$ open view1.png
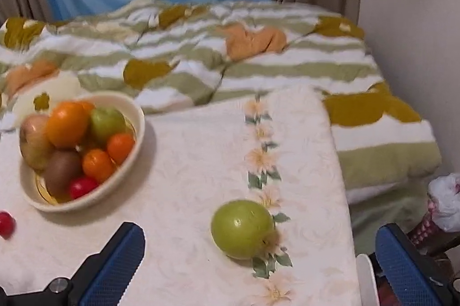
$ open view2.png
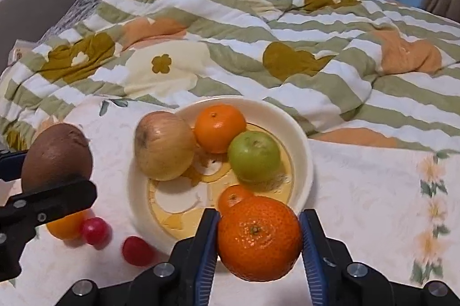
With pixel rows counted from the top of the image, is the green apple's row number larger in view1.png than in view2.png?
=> Yes
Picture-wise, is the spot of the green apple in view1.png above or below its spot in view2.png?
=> Below
